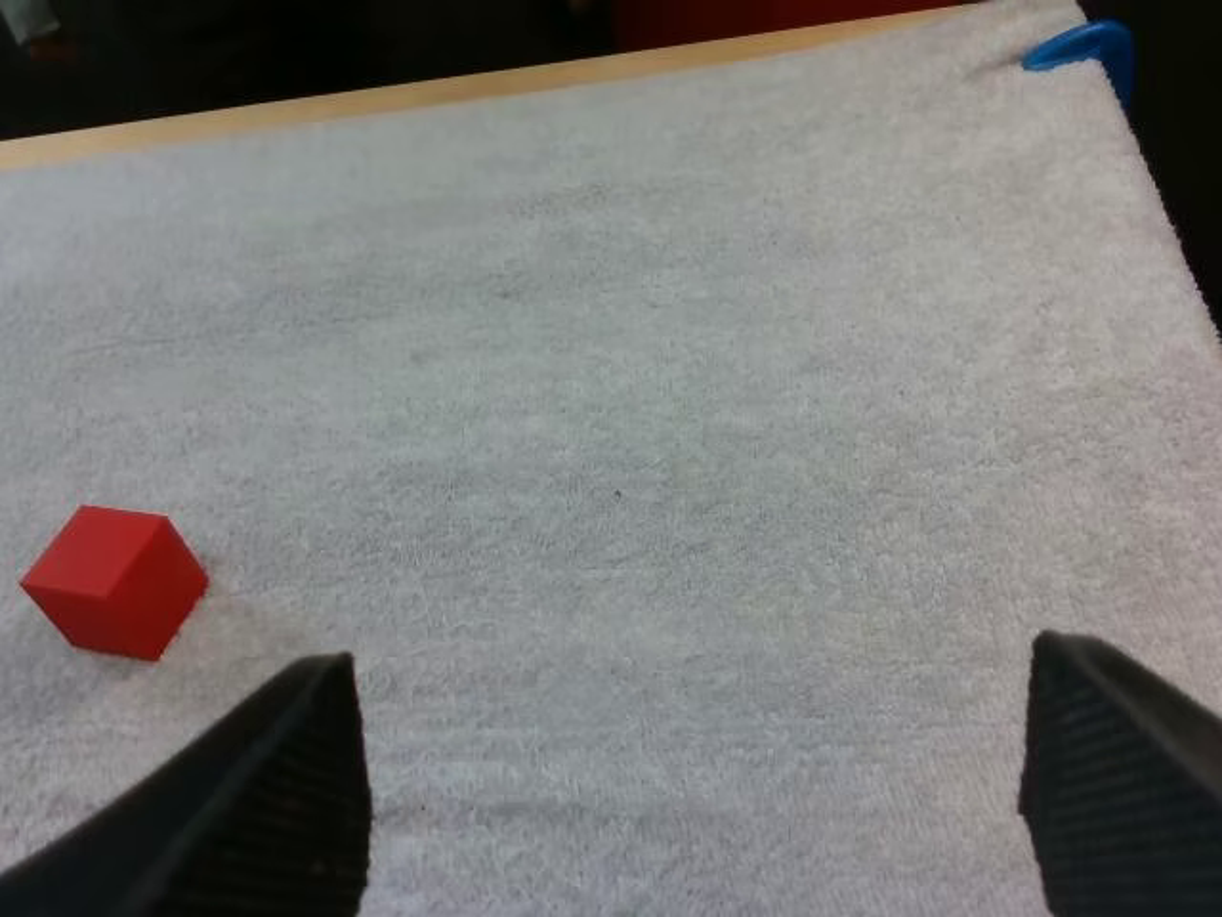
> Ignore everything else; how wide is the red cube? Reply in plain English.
I'd say 0.056 meters.
